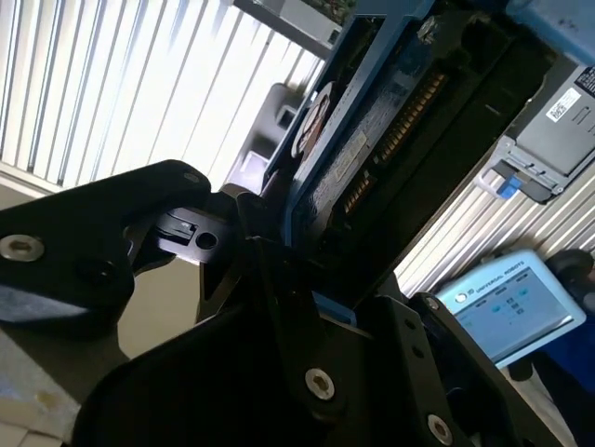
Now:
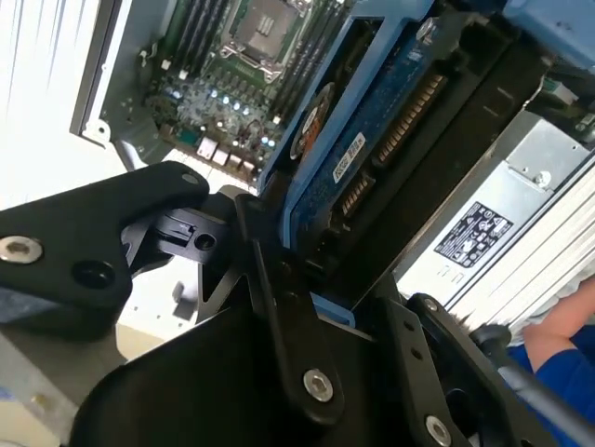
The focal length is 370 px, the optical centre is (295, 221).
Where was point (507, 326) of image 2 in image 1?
[588, 251]
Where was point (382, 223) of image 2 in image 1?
moved
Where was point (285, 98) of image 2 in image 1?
out of view
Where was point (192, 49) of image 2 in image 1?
out of view
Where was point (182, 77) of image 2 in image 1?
out of view
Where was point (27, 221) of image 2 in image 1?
on the gripper
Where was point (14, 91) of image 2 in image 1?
out of view
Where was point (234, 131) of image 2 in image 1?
out of view
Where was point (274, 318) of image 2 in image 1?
on the gripper
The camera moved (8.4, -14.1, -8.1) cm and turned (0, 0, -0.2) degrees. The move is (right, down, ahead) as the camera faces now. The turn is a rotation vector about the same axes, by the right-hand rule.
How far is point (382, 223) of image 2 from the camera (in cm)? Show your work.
Match in image 1: it moved, so can't triangulate
Depth by eye ≈ 10.2 cm
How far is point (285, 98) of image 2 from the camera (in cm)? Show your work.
Match in image 1: out of view, so can't triangulate
Depth by eye ≈ 43.9 cm
